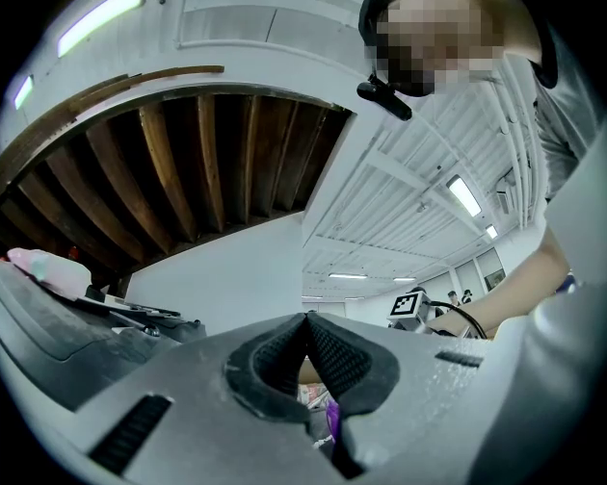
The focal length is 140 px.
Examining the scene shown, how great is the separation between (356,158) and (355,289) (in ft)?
17.79

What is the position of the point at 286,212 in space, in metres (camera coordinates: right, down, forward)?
(-0.207, -0.374, 1.757)

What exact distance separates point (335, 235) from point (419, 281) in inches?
187.47

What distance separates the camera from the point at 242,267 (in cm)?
136.3

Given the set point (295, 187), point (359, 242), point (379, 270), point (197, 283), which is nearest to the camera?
point (197, 283)

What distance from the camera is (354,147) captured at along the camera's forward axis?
1.05 m

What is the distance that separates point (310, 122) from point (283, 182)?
2.063 ft

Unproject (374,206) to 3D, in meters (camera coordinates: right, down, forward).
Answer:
(1.044, -0.534, 1.992)

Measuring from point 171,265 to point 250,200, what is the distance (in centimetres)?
101.0

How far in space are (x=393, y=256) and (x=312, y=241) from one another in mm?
2248

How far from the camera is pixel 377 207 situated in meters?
2.01

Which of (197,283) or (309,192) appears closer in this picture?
(197,283)

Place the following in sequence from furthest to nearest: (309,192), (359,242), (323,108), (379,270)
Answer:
(379,270)
(359,242)
(309,192)
(323,108)

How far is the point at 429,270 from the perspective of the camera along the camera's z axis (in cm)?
433.6

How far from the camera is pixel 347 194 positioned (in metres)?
1.82

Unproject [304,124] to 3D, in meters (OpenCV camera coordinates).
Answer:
(0.011, -0.897, 0.926)

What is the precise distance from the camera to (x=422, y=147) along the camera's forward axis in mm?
1155

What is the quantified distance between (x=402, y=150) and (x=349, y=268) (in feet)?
11.25

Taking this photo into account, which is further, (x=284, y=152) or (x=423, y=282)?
(x=423, y=282)

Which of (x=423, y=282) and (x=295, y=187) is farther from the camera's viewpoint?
(x=423, y=282)

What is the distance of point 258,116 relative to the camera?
29.03 inches

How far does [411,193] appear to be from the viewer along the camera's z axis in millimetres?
1734

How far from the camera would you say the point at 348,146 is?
1.05 metres
